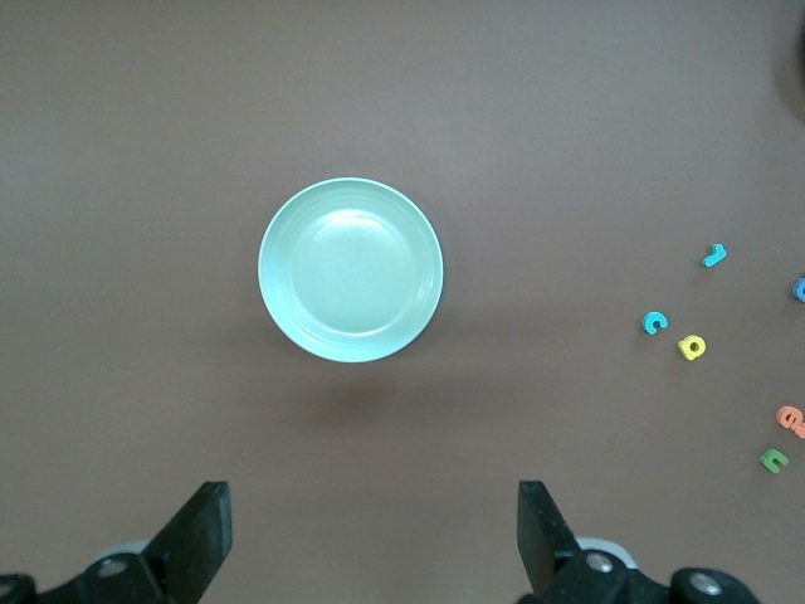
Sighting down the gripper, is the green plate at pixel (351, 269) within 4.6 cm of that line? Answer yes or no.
no
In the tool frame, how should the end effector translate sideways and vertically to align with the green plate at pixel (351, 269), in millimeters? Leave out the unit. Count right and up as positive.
(-51, 70)
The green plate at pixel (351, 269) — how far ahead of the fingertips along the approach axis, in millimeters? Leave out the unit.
384
